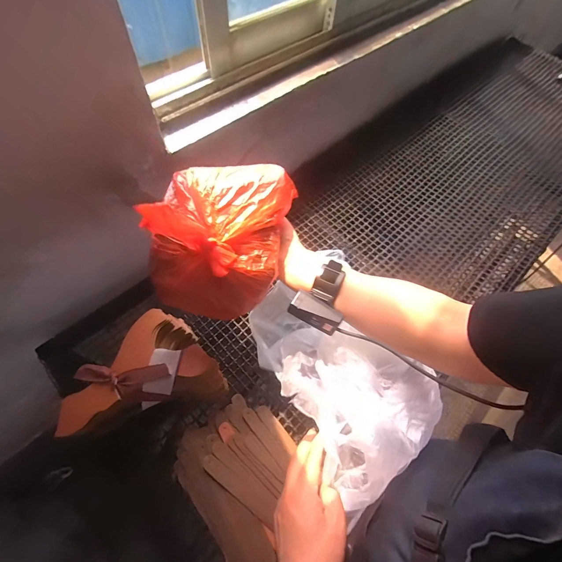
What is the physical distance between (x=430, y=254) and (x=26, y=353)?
921 millimetres

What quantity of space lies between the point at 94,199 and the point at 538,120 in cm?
146.7

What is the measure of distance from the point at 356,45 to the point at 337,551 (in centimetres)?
95.7

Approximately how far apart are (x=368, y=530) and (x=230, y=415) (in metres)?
0.270

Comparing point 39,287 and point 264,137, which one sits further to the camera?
point 264,137

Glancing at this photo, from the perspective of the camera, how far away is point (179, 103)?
1.821ft

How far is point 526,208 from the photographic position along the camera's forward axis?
89.6 centimetres

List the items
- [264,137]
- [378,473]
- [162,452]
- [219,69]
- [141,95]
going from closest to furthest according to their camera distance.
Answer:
[378,473]
[141,95]
[219,69]
[264,137]
[162,452]

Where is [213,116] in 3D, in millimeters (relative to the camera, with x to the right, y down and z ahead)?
(-129, -315, 585)

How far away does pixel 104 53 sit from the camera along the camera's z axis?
390mm

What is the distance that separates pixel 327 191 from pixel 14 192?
0.673 m

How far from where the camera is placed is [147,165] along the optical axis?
0.517 meters

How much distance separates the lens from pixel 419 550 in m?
0.306

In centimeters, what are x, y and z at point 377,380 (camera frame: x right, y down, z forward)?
(13.4, 13.9, 42.6)

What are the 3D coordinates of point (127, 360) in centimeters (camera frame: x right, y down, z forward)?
(-23.6, 12.3, 47.0)

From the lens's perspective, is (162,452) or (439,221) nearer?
(439,221)

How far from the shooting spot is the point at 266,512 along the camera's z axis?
47.5 cm

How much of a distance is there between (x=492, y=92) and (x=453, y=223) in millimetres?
786

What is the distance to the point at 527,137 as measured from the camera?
3.480 ft

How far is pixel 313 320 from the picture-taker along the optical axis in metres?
0.401

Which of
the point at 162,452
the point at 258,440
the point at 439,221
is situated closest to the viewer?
the point at 258,440

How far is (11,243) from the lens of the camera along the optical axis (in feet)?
1.581

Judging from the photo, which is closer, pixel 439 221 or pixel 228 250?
pixel 228 250
